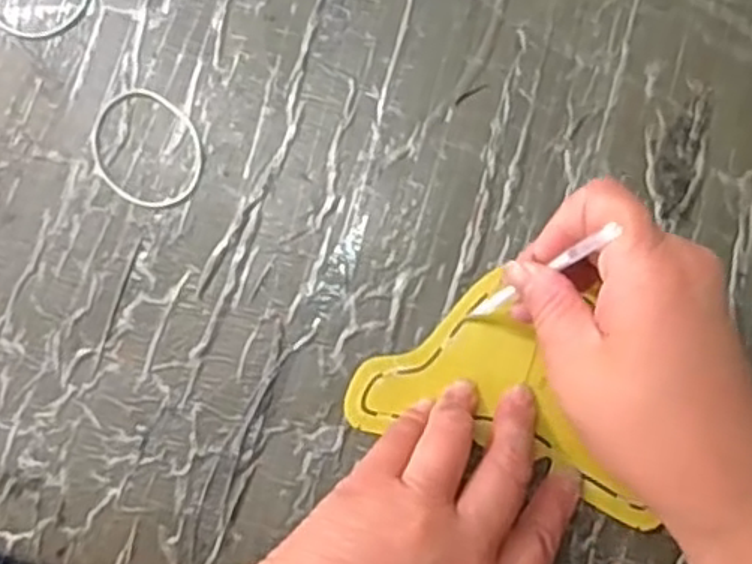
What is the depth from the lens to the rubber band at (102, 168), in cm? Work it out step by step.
Edges: (145, 88), (145, 211)
Physical size across the line of sight ≈ 5.8 cm
Size in pixels = 211 - 88 = 123 px
Focal length ≈ 840 px
Distance from the camera = focal length · physical size / size in pixels = 840 · 5.8 / 123 = 39.6 cm
